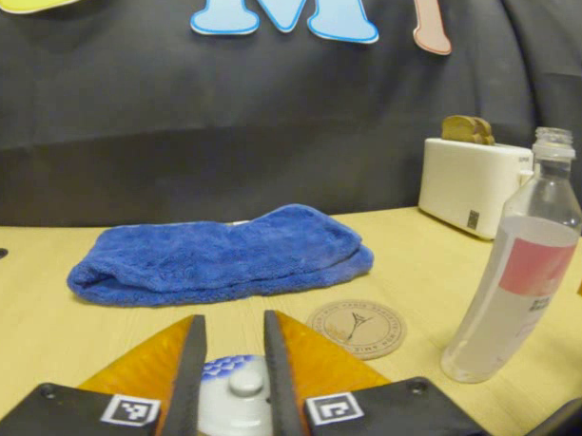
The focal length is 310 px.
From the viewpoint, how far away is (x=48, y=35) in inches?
12.75

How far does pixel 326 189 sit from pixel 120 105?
0.438 m

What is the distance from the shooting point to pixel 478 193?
43.3 centimetres

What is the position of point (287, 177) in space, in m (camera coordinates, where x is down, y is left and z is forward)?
(-0.089, 0.005, 0.582)

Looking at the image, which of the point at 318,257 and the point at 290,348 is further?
the point at 318,257

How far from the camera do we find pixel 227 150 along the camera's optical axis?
524 mm

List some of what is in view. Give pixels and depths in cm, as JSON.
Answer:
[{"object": "white teapot lid", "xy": [237, 407], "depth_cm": 9.1}, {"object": "round coaster", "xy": [357, 328], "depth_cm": 26.5}, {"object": "blue towel", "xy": [222, 255], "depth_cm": 36.4}]

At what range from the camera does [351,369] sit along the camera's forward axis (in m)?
0.093

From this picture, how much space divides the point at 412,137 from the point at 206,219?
1.614 feet

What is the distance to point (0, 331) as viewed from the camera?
0.178 metres

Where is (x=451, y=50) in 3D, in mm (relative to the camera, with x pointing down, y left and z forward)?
(-459, -447, 596)

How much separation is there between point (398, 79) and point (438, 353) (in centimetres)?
60.1

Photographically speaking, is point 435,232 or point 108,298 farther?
point 435,232

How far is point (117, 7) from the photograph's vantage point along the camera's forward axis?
35.7 cm

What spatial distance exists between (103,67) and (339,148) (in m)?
0.485

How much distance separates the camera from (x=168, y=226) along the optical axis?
429 mm

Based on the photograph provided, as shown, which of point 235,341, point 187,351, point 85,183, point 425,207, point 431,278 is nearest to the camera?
point 187,351

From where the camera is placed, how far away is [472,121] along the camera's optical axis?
44.8 cm
